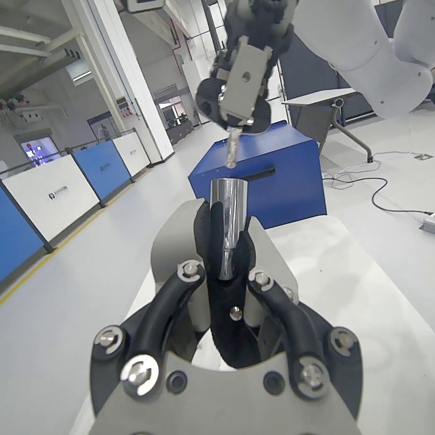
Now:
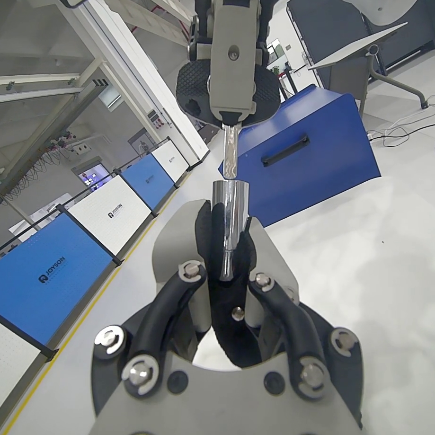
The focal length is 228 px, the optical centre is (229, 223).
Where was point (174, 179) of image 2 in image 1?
[132, 173]
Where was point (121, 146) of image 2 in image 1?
[78, 125]
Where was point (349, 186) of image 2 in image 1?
[300, 217]
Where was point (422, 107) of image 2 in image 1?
[368, 161]
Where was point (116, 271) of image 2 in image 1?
[45, 259]
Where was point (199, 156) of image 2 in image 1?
[162, 156]
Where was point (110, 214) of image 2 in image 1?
[51, 195]
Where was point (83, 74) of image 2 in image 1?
[55, 40]
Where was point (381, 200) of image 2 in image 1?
[324, 235]
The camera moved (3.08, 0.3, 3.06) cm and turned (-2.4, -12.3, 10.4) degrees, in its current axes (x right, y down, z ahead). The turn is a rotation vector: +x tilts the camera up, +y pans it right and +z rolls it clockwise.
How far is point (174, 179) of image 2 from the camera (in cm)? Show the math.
In image 1: (132, 173)
Lens distortion: small
With the camera's turn undone = (132, 173) rotated by (2.4, 12.3, -10.4) degrees = (177, 180)
Parallax in x = 177 - 174 = 3 px, too small to triangulate
Depth ≈ 576.0 cm
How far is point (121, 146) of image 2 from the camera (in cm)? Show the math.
In image 1: (78, 125)
Lens distortion: too large to triangulate
Depth ≈ 615.8 cm
